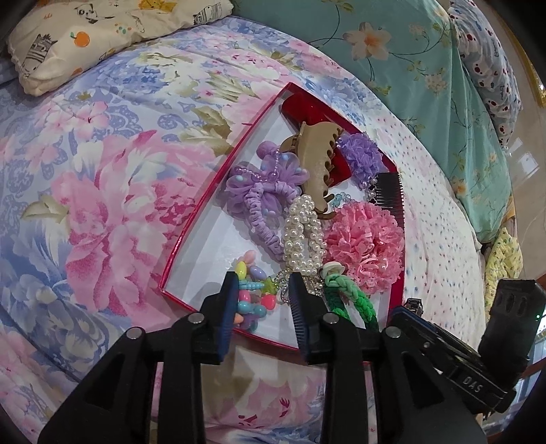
The bed located at (102, 171) lies at roughly 12.1 centimetres from the camera.
Depth comparison of the point at (241, 232) and the red tray located at (208, 191): the farther is the point at (241, 232).
The pink flower scrunchie located at (367, 243) has a depth from the camera of 16.4 centimetres.
Between the point at (267, 223) and the point at (151, 318), the one closer to the camera is the point at (151, 318).
Going straight from the point at (282, 194) to the red tray located at (208, 191) covers 6.0 centimetres.
The photo places the point at (149, 249) at a depth of 12.2 centimetres.
